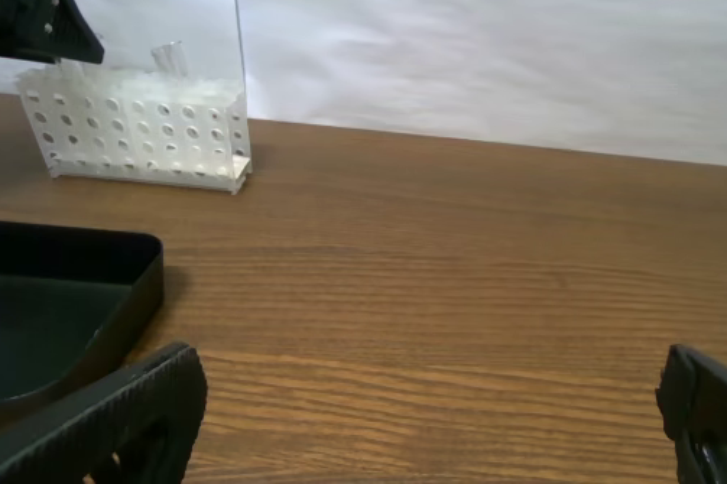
how far sideways is the rack at (136, 130) from the tool tip
(in centimetres) Answer in JSON. Use signs: + is right.
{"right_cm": -27.1}

How much farther forward along the approach axis is the rack at (136, 130) than the fingertips in centimetres? Answer in JSON.
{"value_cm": 33.8}

